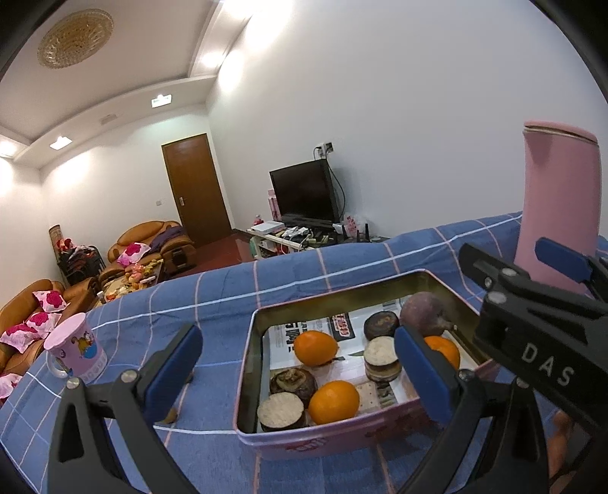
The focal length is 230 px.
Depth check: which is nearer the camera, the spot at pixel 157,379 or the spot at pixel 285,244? the spot at pixel 157,379
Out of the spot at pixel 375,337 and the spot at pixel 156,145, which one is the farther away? the spot at pixel 156,145
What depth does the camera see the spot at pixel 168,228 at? 10.8 feet
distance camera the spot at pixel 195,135 11.8 feet
